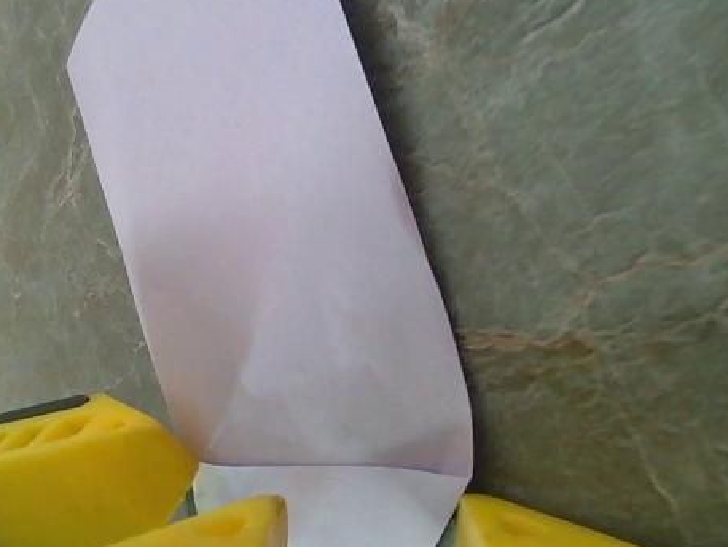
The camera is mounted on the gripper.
Pixel 246,431 is at a depth of 0.13 metres.
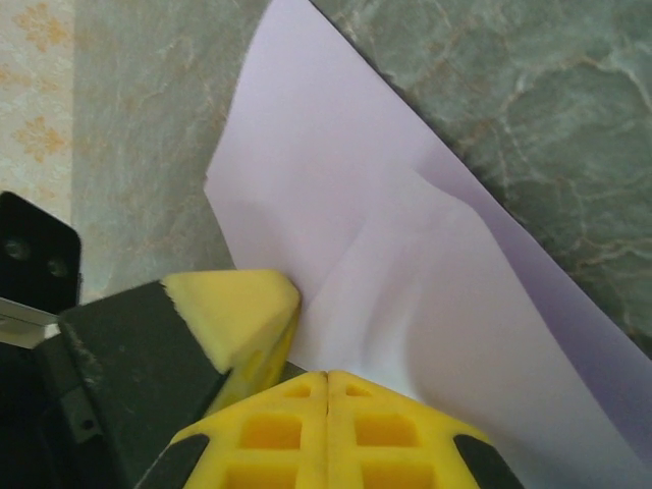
Pixel 305,156 is at a depth of 0.14 metres.
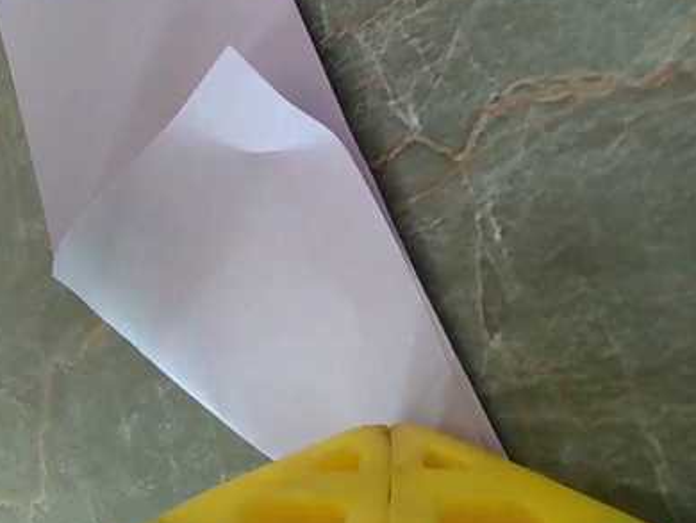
Pixel 168,227 is at a depth of 0.13 metres.
